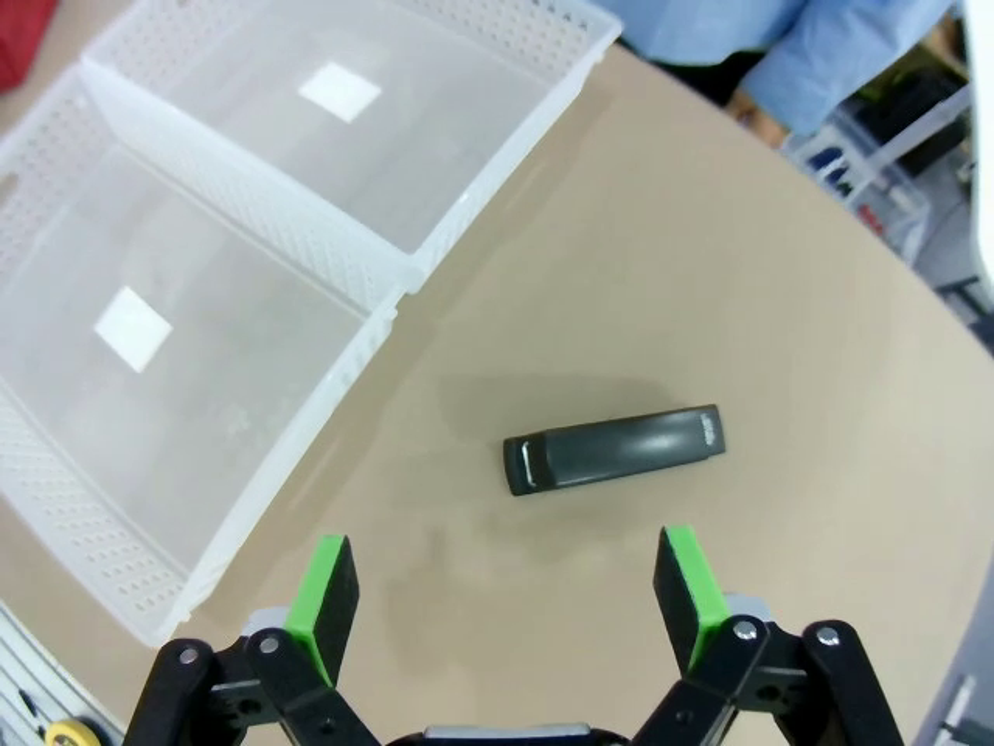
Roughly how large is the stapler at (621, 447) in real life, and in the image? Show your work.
Real size ≈ 12.2 cm
Opposite edges: (504, 468), (723, 429)
Size in pixels = √((723 − 504)² + (468 − 429)²) = 222 px
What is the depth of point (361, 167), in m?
0.332
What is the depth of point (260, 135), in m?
0.330
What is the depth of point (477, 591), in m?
0.296
